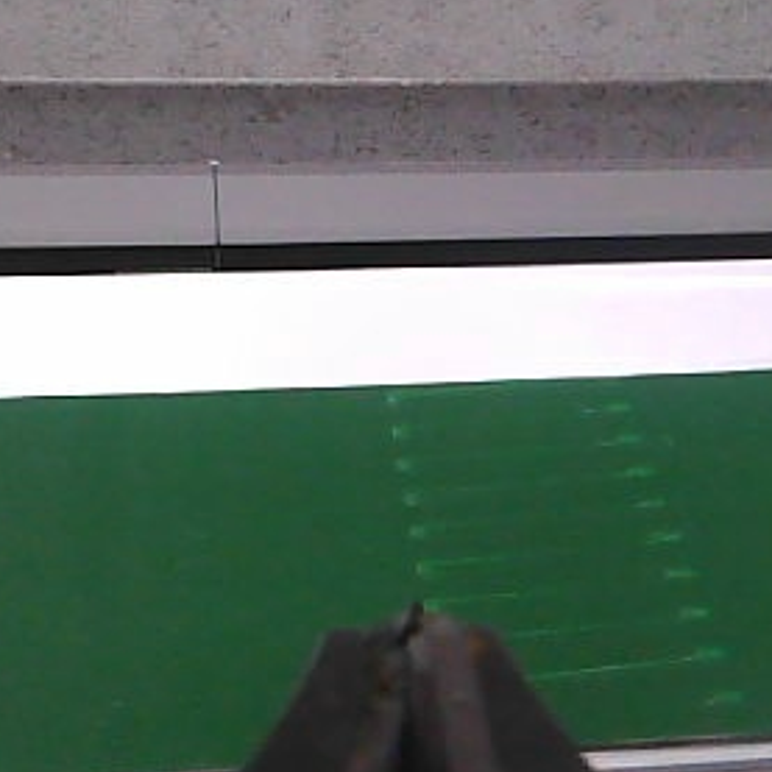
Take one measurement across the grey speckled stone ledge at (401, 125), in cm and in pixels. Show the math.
Physical size ~ 3.4 cm
Edge pixels: (401, 83), (401, 161)
Size in the image = 161 - 83 = 78 px
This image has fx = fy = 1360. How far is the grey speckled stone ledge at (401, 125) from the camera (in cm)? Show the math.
Distance = focal length * physical size / size in the image = 1360 * 3.4 / 78 = 59.3 cm
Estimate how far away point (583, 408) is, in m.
0.451
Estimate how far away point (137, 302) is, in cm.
59.7
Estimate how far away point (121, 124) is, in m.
0.563
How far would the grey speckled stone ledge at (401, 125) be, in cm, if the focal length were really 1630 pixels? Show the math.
Distance = focal length * physical size / size in the image = 1630 * 3.4 / 78 = 71.1 cm
